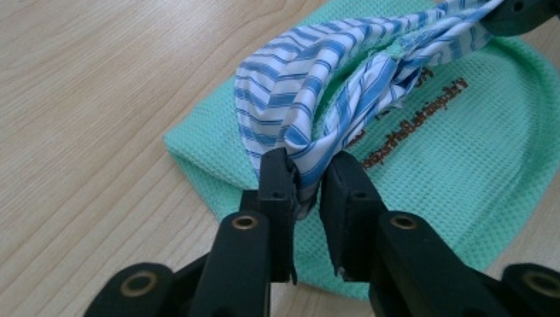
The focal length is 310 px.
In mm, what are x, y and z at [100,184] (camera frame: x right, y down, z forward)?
(-91, 13, 154)

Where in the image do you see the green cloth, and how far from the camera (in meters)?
[469,171], 0.151 meters

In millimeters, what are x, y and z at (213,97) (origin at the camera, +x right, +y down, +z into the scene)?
(-35, -32, 161)

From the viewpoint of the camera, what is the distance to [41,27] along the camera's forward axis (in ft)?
0.660

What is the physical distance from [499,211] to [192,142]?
5.78 inches

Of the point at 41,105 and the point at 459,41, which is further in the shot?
the point at 41,105

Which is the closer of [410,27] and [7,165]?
[410,27]

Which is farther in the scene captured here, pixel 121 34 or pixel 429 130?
pixel 121 34

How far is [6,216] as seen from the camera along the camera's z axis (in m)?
0.148

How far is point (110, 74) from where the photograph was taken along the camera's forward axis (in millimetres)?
183

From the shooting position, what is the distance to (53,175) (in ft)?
0.514

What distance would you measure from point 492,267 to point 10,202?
22.9cm

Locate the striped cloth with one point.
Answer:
(306, 86)

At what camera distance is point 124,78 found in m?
0.182

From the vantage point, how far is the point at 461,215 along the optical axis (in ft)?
0.466

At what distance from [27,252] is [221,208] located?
9.3cm

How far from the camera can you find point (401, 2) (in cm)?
17.0

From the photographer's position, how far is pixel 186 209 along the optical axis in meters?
0.148

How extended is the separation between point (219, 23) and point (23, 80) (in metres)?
0.125
